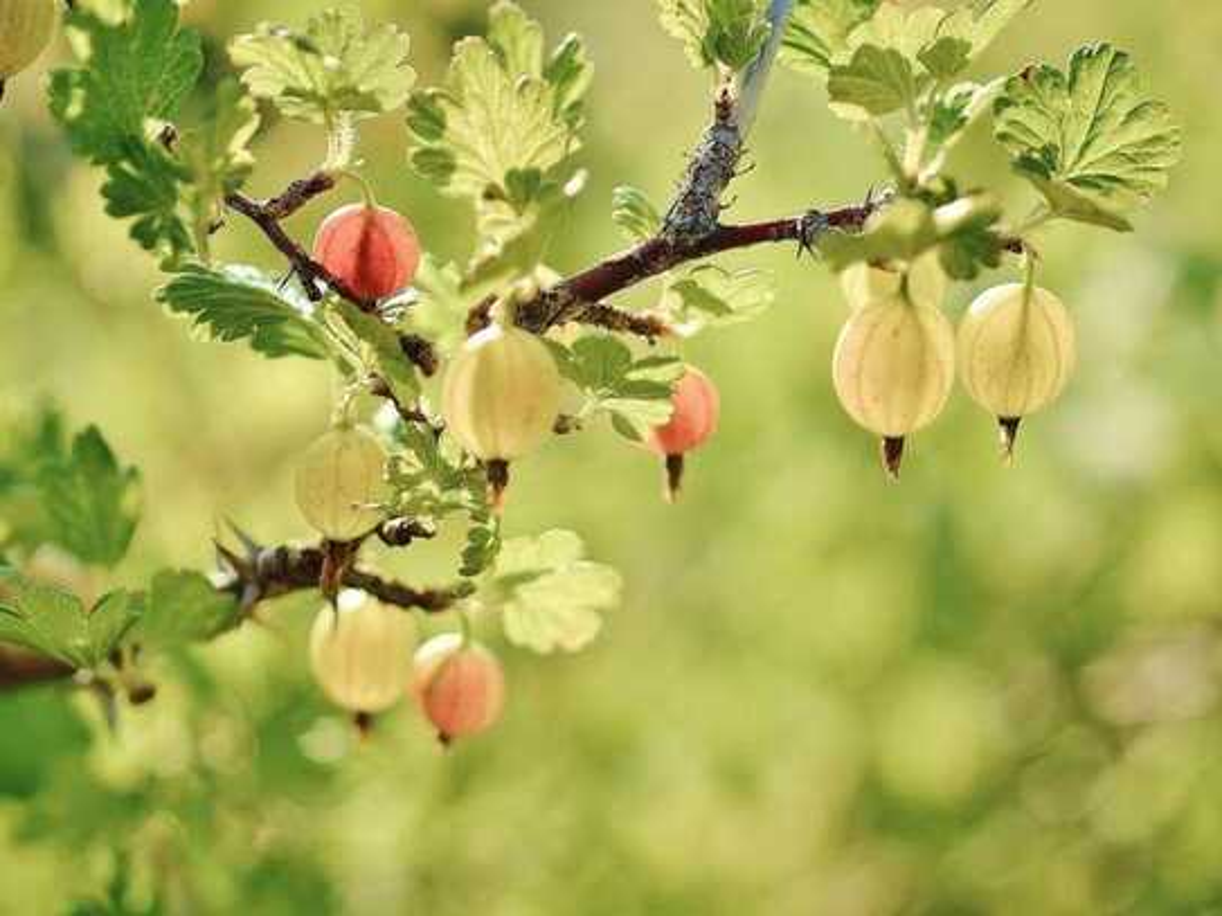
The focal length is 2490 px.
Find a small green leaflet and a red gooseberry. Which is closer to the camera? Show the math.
Small green leaflet: at (1088, 136), depth ≈ 30.4 cm
Red gooseberry: at (687, 424), depth ≈ 34.5 cm
Depths: 30.4 < 34.5
Answer: small green leaflet
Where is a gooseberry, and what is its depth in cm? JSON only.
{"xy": [894, 370], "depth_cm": 29.7}
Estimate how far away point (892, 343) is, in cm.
29.7
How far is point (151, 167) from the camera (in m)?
0.296
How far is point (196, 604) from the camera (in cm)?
35.9
